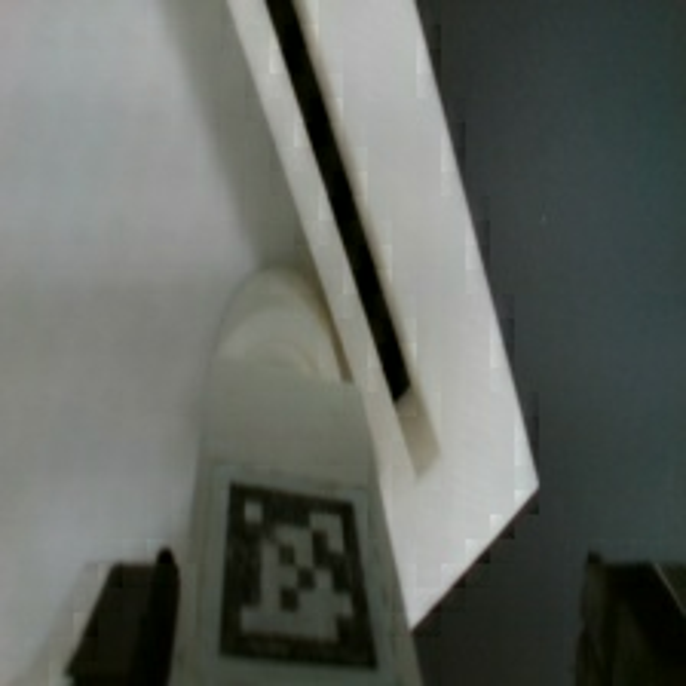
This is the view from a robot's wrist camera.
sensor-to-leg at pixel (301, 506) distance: 0.083 m.
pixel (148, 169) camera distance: 0.122 m.
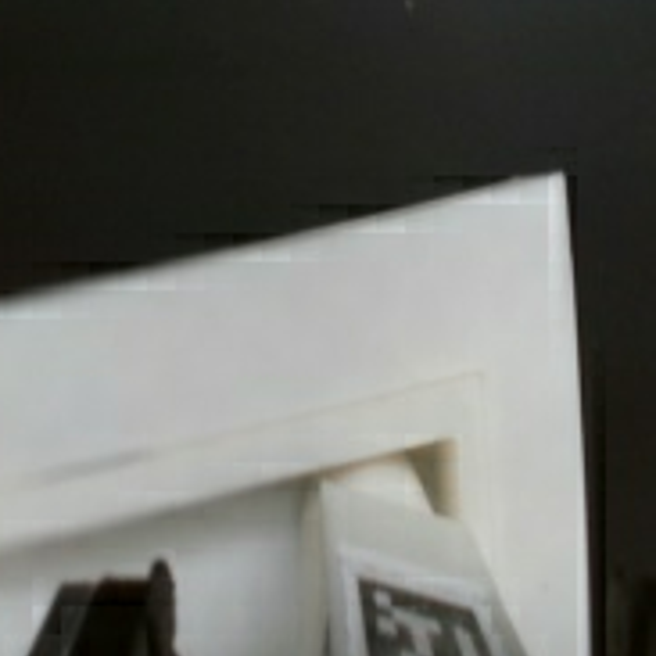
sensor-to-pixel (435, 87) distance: 0.142 m.
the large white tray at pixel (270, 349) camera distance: 0.117 m.
